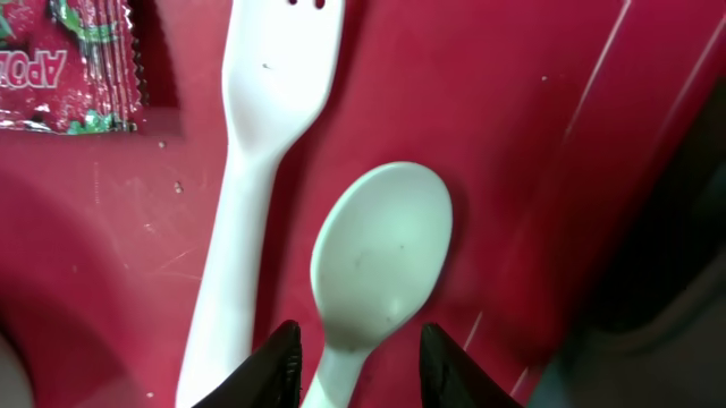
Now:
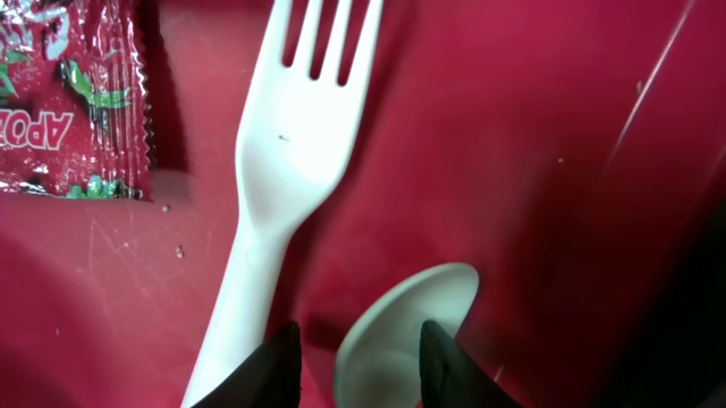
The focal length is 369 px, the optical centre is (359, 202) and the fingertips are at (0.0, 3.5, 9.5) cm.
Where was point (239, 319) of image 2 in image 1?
[235, 245]
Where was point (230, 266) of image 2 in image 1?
[223, 195]
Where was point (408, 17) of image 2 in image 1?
out of view
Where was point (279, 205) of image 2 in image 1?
[266, 131]
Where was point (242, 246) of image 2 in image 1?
[232, 174]
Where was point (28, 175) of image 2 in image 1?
[31, 113]
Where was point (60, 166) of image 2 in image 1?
[59, 103]
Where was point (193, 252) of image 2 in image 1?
[190, 186]
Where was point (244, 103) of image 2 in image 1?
[227, 34]
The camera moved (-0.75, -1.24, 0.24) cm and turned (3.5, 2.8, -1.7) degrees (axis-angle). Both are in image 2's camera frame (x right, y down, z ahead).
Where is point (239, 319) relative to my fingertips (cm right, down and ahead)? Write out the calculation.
Match in image 1: (235, 245)
Lens distortion: small
With the camera's turn undone = (235, 245) rotated by (-3.5, -2.8, 1.7) degrees = (212, 265)
Disparity in y = 265 - 319 = -54 px
Pixels from centre = 265 - 202 = 63 px
Depth = (focal length * move down - pixels from centre * move ahead) / disparity = (369 * (-1.24) - 63 * 0.24) / (-54) = (-457.56 - 15.12) / (-54) = -472.68 / (-54) = 8.8 cm
Right of the camera = (x - centre x) * depth / focal length = (239 - 359) * 8.8 / 369 = -2.9 cm
Down from the camera = (y - centre y) * depth / focal length = (319 - 202) * 8.8 / 369 = 2.8 cm
From the fingertips = (right, down, depth) - fingertips = (-2.9, 2.8, 8.8) - (0.0, 3.5, 9.5) = (-2.9, -0.7, -0.7) cm
Between the fingers? maybe
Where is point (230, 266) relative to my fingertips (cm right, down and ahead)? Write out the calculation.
Match in image 1: (223, 195)
Lens distortion: small
With the camera's turn undone = (223, 195) rotated by (-3.5, -2.8, 1.7) degrees = (202, 213)
Disparity in y = 213 - 266 = -53 px
Pixels from centre = 213 - 202 = 11 px
Depth = (focal length * move down - pixels from centre * move ahead) / disparity = (369 * (-1.24) - 11 * 0.24) / (-53) = (-457.56 - 2.64) / (-53) = -460.2 / (-53) = 8.7 cm
Right of the camera = (x - centre x) * depth / focal length = (230 - 359) * 8.7 / 369 = -3.0 cm
Down from the camera = (y - centre y) * depth / focal length = (266 - 202) * 8.7 / 369 = 1.5 cm
From the fingertips = (right, down, depth) - fingertips = (-3.0, 1.5, 8.7) - (0.0, 3.5, 9.5) = (-3.0, -2.0, -0.8) cm
Between the fingers? no
